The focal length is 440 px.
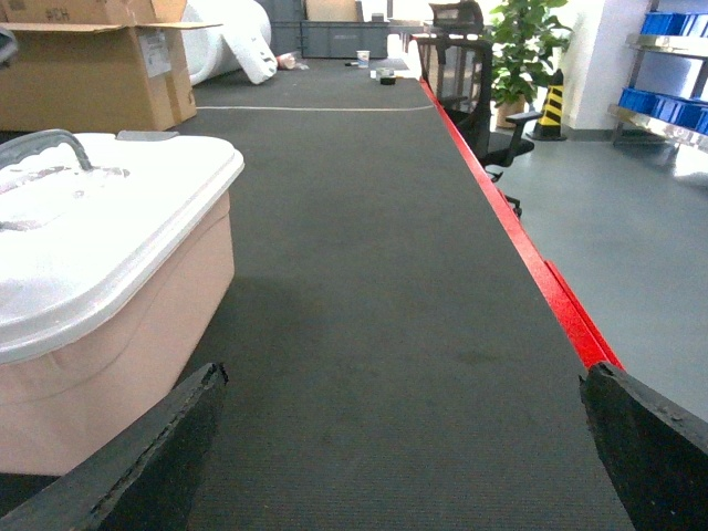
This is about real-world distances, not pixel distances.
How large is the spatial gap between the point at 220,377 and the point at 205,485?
0.252 m

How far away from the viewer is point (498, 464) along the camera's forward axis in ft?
1.063

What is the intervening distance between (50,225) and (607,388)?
334mm

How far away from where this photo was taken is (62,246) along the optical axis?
270mm

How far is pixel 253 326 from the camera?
460mm

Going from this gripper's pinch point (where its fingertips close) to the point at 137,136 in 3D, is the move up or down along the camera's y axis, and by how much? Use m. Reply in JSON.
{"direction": "up", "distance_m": 0.168}

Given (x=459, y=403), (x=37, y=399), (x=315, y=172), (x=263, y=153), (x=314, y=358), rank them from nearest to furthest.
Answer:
(x=37, y=399)
(x=459, y=403)
(x=314, y=358)
(x=315, y=172)
(x=263, y=153)

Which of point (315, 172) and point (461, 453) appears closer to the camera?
point (461, 453)

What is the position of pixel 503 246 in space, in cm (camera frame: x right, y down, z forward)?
(20.3, -4.1, 62.4)

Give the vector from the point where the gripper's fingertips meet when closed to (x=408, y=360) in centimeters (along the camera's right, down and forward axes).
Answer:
(3.7, 5.7, 31.7)

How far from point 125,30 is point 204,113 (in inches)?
14.55

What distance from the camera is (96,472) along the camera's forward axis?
0.069 metres

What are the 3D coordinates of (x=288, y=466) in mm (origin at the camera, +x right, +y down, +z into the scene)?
(-53, 140, 323)

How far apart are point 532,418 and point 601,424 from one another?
293mm

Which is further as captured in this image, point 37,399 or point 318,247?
point 318,247

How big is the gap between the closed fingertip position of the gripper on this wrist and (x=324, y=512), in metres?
0.238

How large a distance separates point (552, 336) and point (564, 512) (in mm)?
191

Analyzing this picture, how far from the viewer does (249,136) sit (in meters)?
1.122

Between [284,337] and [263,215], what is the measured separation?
324 millimetres

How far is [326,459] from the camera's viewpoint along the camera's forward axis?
0.328 m

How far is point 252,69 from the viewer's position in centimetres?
180.3

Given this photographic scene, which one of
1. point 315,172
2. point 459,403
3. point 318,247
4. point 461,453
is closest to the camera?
point 461,453

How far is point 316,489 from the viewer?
0.309 meters

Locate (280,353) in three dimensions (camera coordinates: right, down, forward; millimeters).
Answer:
(-76, 75, 425)

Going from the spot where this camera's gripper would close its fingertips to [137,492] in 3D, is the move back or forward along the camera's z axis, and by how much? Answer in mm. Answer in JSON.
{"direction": "back", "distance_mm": 29}

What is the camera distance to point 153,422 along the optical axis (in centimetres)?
8.1

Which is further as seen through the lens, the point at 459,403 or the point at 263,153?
the point at 263,153
